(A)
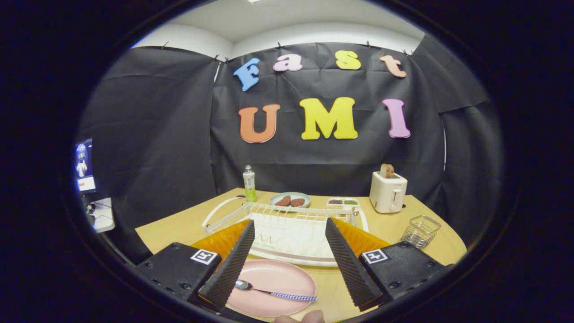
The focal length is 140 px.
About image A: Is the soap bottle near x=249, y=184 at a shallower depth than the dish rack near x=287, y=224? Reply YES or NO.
NO
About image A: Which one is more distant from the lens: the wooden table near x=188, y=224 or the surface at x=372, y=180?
the surface at x=372, y=180
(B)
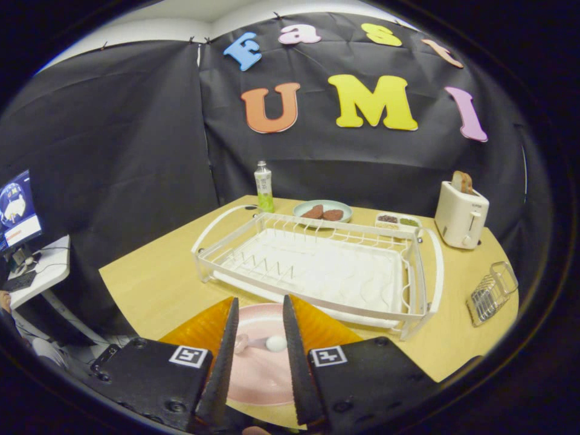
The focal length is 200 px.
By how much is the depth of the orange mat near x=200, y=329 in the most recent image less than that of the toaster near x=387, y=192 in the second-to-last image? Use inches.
15.8 inches
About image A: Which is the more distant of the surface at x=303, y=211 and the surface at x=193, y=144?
the surface at x=193, y=144
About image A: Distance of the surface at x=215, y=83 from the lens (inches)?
36.0 inches
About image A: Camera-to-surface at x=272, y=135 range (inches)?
36.6 inches
